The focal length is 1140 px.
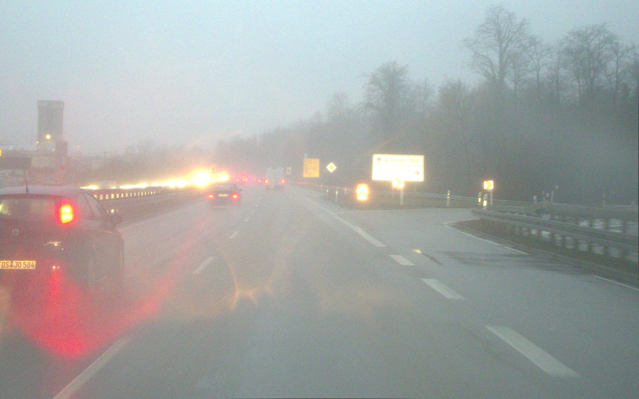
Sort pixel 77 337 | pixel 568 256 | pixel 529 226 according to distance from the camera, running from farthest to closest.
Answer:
pixel 529 226
pixel 568 256
pixel 77 337

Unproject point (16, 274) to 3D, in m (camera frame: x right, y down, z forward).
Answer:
(-3.30, 0.86, 12.49)

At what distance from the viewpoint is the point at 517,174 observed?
71488 mm

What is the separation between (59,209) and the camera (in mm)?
12707

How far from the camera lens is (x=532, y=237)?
2807 inches

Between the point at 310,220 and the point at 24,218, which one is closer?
the point at 24,218

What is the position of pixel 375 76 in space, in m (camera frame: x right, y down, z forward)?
(3.38, -6.94, 66.79)

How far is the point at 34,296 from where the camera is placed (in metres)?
12.5

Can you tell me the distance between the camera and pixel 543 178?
71144mm

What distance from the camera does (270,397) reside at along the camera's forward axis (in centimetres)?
811

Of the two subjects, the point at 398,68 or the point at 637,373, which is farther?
the point at 398,68

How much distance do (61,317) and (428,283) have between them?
181 feet

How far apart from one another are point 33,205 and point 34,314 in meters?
1.19

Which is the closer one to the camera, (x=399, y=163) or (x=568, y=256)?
(x=568, y=256)

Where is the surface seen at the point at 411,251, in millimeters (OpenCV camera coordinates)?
(5529, 3254, 66955)

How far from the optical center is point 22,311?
1244 centimetres

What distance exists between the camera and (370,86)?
66.9 meters

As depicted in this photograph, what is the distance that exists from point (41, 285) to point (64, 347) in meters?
2.45

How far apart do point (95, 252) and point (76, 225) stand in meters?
0.36

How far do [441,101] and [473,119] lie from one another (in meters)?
2.11

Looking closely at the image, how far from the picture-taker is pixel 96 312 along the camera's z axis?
12.5m

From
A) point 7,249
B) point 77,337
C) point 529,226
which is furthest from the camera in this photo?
point 529,226

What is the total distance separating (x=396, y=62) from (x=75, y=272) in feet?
181
